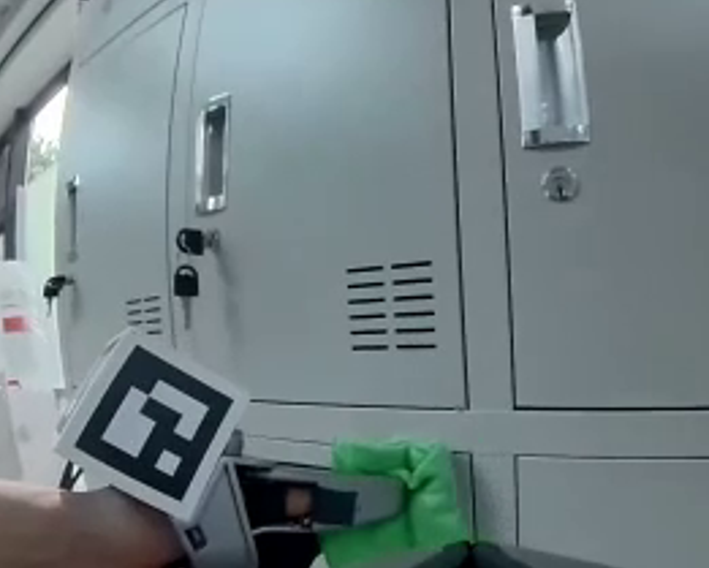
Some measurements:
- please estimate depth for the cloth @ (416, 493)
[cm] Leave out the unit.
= 23.8
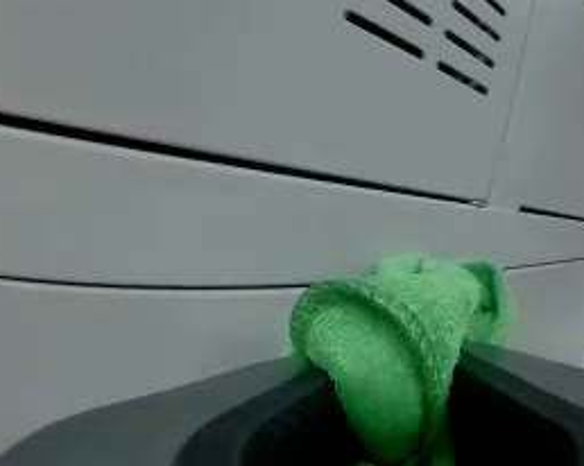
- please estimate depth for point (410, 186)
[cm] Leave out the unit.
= 10.2
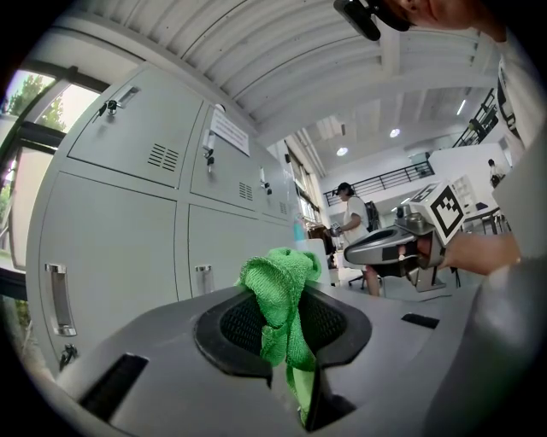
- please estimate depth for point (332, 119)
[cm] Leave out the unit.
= 355.1
